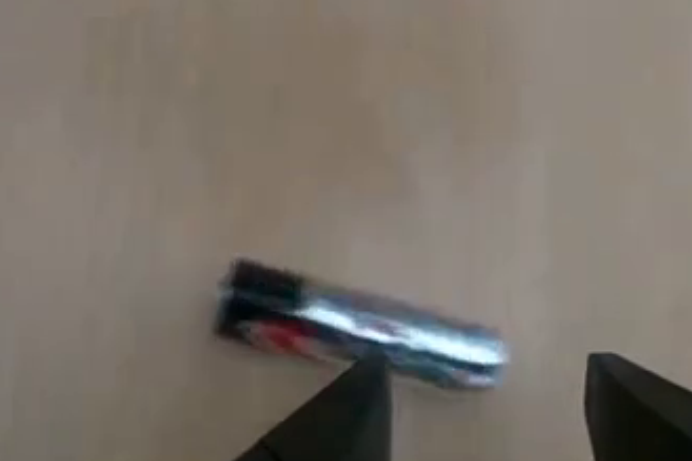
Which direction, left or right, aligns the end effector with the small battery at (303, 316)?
left
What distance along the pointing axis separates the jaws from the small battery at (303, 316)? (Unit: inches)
about 0.3 in
